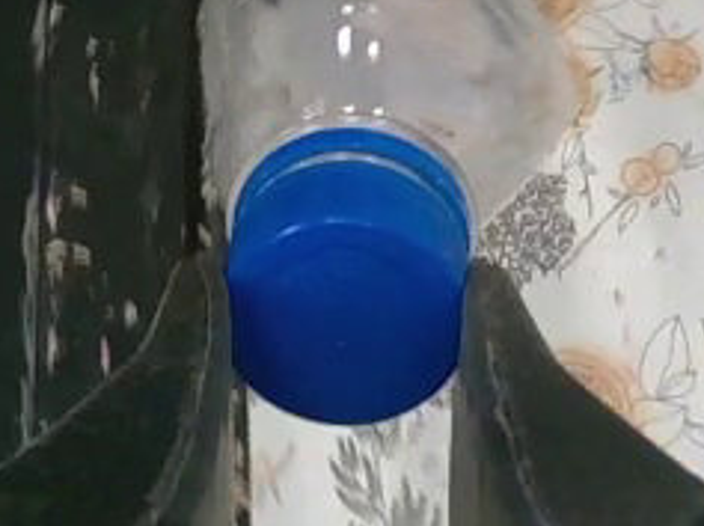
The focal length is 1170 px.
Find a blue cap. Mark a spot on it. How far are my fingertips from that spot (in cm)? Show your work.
Where the fingertips would meet: at (361, 291), depth ≈ 14.9 cm
Blue cap: at (346, 301), depth ≈ 13.1 cm
Ahead = object depth - fingertip depth = 13.1 - 14.9 = -1.8 cm
Right of the fingertips ≈ -0.2 cm
Down from the fingertips ≈ -0.1 cm
Straight-line distance = √(ahead² + right² + down²) = √((-1.8)² + (-0.2)² + (-0.1)²) = 1.8 cm
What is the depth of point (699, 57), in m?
0.375
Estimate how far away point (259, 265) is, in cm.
13.1
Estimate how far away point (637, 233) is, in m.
0.364
